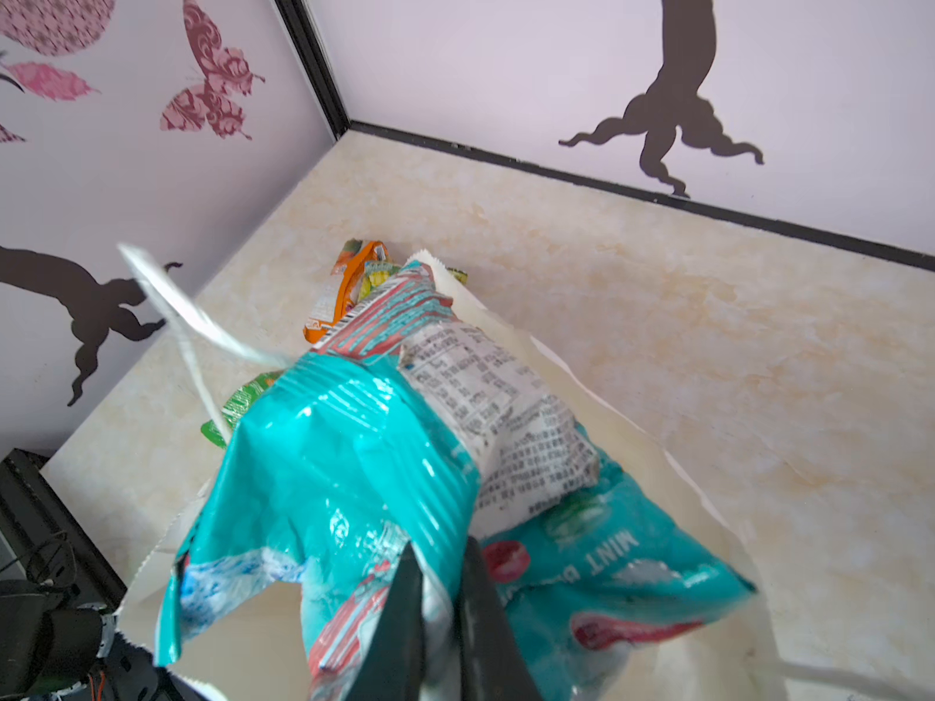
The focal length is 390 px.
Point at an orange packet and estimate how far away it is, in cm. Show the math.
Location: (337, 299)
Endpoints: (305, 338), (373, 241)
Size in the image = √((373 - 305)² + (338 - 241)²) = 118 px
Actual size ≈ 15.5 cm
Depth = focal length · actual size / size in the image = 390 · 15.5 / 118 = 51.2 cm
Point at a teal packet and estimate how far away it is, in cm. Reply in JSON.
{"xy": [412, 438], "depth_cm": 8.2}
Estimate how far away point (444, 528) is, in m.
0.075
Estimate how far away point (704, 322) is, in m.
0.446
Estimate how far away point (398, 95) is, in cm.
69.4
